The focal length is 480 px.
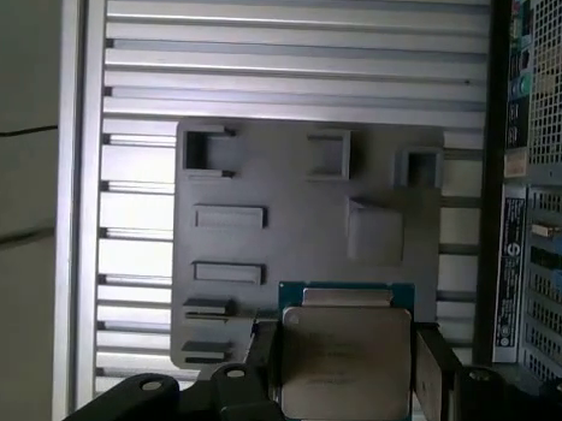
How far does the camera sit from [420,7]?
0.38 metres

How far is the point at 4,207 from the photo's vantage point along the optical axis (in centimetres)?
130.4

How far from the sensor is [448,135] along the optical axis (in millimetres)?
381

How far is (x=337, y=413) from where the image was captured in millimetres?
159

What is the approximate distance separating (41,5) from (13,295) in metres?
0.78

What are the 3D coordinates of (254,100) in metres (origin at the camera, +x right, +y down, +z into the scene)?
(-0.022, -0.091, 0.392)

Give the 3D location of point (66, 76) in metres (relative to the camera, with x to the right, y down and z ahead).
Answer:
(-0.179, -0.112, 0.402)

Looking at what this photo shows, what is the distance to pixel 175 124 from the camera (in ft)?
1.31

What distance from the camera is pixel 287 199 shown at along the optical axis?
1.278ft

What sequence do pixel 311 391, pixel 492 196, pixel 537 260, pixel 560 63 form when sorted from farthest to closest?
pixel 492 196 > pixel 537 260 > pixel 560 63 > pixel 311 391

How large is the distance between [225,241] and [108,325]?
0.417 ft

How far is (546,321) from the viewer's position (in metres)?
0.33

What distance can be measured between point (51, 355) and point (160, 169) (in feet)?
3.77

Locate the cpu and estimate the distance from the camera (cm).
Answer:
[345, 363], 15.7 cm

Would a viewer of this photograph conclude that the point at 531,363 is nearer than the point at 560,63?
No

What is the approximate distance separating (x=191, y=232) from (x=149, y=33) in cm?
16.9

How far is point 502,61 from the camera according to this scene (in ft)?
1.16
